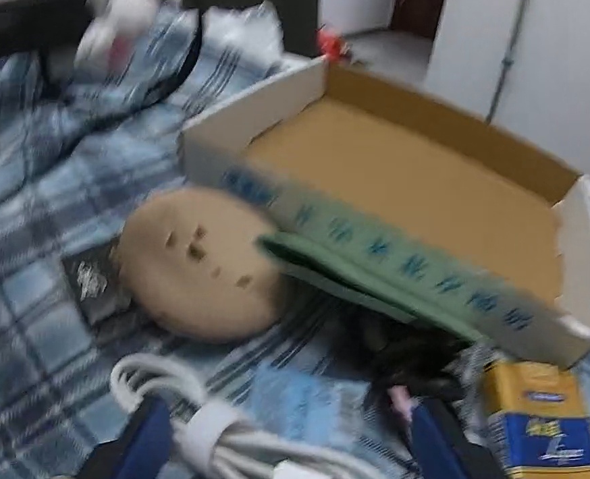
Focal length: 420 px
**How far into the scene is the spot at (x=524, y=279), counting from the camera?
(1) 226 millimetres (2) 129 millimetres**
(1) 226 millimetres

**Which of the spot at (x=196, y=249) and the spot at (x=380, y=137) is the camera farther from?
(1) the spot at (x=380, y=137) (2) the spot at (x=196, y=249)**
(1) the spot at (x=380, y=137)

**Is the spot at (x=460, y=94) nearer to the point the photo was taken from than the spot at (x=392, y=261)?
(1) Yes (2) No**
(2) No

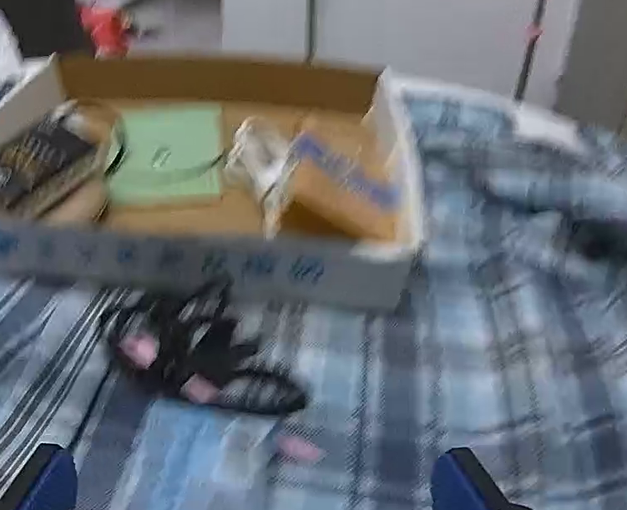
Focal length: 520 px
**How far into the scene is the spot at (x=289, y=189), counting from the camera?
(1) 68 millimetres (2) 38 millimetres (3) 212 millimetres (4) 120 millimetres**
(3) 212 millimetres

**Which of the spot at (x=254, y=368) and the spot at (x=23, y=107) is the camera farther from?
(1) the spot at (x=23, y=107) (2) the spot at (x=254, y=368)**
(1) the spot at (x=23, y=107)

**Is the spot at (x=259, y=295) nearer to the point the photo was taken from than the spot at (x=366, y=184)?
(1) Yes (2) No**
(1) Yes

